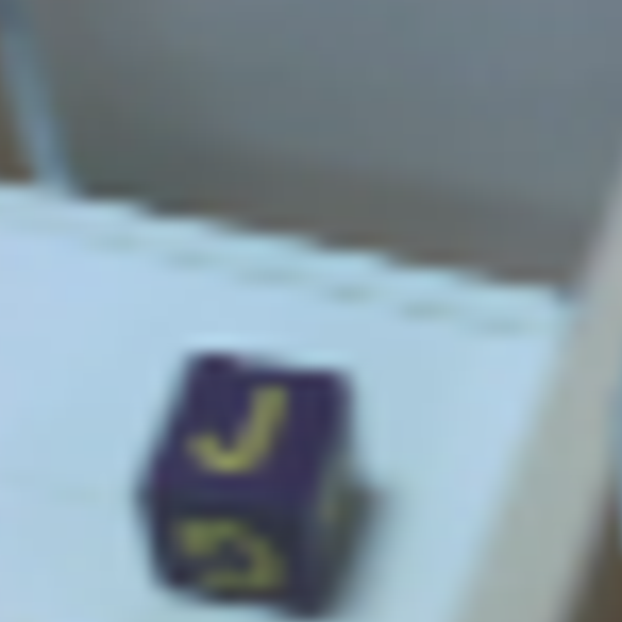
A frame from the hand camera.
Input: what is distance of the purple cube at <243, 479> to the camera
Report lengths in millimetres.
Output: Depth: 314 mm.
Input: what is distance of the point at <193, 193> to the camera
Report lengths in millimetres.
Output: Depth: 555 mm.
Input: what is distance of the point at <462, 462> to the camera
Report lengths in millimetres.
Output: Depth: 363 mm.
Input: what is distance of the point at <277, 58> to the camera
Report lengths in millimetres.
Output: Depth: 504 mm.
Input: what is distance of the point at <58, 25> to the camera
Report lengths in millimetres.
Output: Depth: 518 mm.
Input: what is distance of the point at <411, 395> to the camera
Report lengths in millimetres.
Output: Depth: 376 mm.
